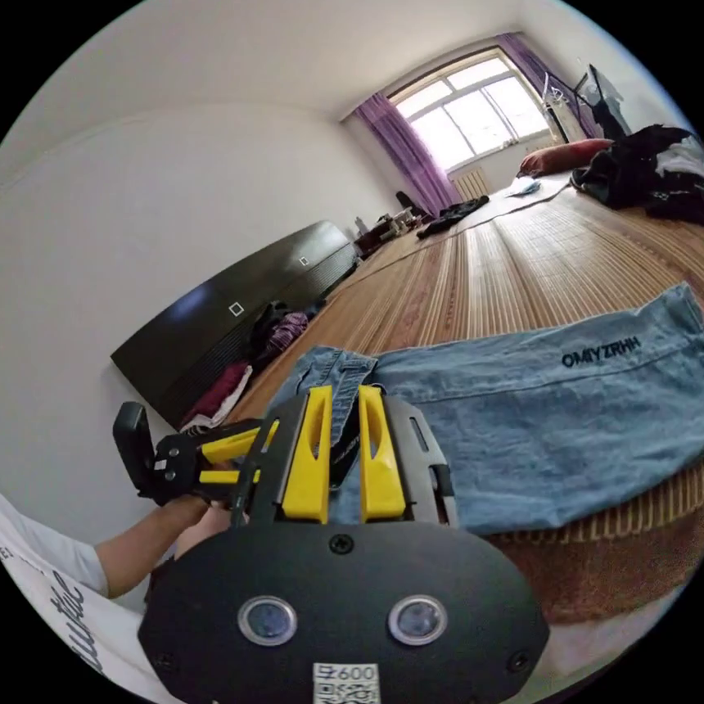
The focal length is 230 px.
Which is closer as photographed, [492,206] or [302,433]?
[302,433]

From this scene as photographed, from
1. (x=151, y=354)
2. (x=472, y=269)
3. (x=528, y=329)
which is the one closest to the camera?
(x=528, y=329)

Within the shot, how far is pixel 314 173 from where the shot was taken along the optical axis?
7.021ft

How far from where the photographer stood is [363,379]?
351mm

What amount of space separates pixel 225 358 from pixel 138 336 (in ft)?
1.650

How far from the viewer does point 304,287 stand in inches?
64.61

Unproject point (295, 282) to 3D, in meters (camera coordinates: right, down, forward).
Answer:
(-0.405, -0.506, 1.598)

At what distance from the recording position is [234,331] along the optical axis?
1.236 m

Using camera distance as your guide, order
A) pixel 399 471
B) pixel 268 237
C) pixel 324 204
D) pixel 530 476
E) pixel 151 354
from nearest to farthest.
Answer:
1. pixel 399 471
2. pixel 530 476
3. pixel 151 354
4. pixel 268 237
5. pixel 324 204

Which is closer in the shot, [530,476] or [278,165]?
[530,476]

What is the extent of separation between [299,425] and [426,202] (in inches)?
166.97

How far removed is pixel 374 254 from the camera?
184.5 centimetres

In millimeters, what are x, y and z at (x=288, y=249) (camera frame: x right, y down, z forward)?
(-479, -792, 1646)

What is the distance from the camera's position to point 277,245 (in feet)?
5.231

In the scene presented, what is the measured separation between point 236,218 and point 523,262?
5.854 feet

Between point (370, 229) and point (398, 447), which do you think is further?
point (370, 229)

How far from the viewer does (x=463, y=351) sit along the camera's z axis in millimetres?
294

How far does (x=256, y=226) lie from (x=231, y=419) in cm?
149.7

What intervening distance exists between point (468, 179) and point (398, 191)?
46.93 inches

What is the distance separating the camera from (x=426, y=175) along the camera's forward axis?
3.022m

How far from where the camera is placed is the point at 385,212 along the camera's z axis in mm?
2995

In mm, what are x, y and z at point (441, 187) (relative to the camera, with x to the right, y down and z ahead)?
(1448, -2622, 3023)

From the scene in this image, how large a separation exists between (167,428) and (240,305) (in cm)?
82.4
